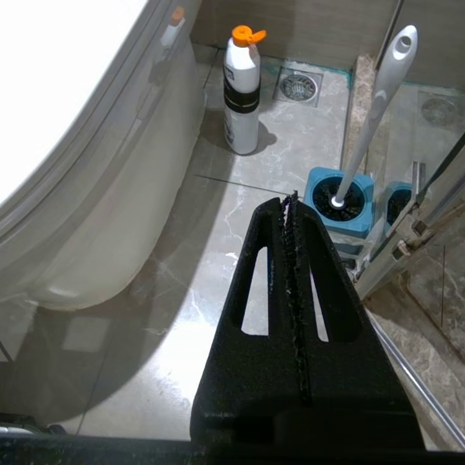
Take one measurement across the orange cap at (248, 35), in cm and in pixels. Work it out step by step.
Physical size ≈ 4.9 cm
Edge pixels: (232, 35), (265, 35)
Size in pixels = 265 - 232 = 33 px
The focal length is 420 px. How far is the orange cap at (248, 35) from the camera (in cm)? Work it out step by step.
Depth = focal length · physical size / size in pixels = 420 · 4.9 / 33 = 62.4 cm
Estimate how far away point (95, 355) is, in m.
0.666
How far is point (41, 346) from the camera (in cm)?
67.6
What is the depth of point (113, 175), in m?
0.457
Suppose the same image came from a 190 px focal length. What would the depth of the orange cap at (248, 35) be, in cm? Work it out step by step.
Depth = focal length · physical size / size in pixels = 190 · 4.9 / 33 = 28.2 cm
